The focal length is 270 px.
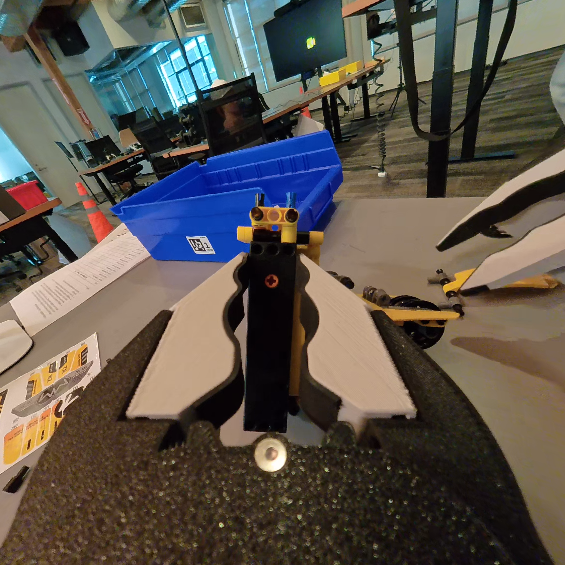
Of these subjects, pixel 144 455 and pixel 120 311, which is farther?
pixel 120 311

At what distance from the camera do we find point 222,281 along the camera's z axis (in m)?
0.109

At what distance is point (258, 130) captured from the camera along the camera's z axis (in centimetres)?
199.2

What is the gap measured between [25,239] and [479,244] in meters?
1.889

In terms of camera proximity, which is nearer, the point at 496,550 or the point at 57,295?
the point at 496,550

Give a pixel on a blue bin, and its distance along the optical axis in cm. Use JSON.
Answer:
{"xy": [229, 212], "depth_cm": 30.3}

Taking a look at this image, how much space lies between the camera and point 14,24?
3.738 metres

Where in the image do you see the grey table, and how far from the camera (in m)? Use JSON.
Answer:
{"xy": [386, 233], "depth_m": 0.330}

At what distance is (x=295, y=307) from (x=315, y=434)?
0.089 metres

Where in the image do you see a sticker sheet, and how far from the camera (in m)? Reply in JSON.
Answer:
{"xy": [20, 424], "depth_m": 0.239}

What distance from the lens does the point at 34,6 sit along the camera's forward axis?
347.9 centimetres

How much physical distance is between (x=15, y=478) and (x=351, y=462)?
0.275 meters

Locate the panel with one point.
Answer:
(455, 281)

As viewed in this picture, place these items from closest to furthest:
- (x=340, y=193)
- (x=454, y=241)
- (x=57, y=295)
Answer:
1. (x=454, y=241)
2. (x=57, y=295)
3. (x=340, y=193)

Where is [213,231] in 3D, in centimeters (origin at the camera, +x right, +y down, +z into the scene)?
(-8.8, -6.5, 33.8)

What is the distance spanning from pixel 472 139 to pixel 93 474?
105.82 inches

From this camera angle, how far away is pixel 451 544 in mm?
43

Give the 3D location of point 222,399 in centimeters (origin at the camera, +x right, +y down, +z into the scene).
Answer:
(-1.6, 3.0, 6.9)

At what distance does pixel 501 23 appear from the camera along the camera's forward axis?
4.586 meters

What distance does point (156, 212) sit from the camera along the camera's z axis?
35.6 centimetres

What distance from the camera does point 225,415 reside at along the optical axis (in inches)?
2.86
